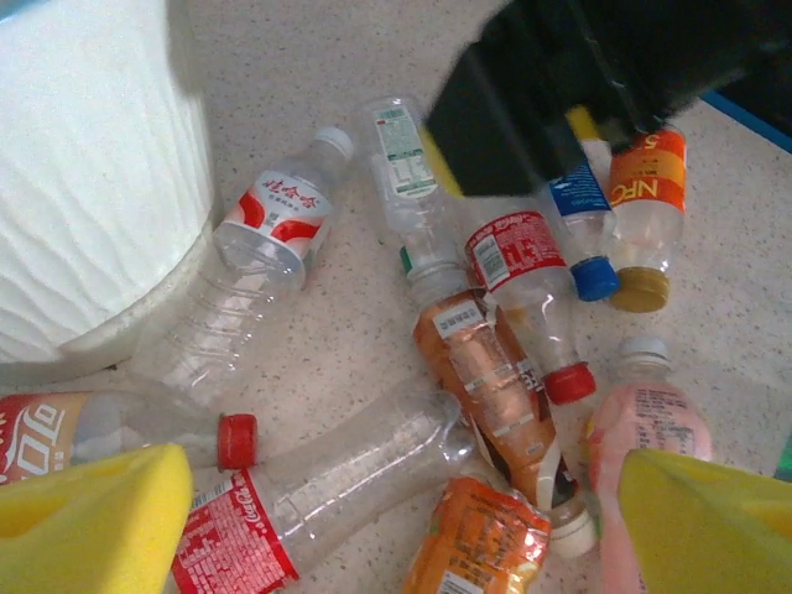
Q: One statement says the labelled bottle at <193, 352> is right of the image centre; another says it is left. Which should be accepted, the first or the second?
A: the second
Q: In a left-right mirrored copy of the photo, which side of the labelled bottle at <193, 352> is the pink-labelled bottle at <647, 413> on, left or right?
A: left
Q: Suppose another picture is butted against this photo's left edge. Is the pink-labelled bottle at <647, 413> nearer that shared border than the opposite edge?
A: no
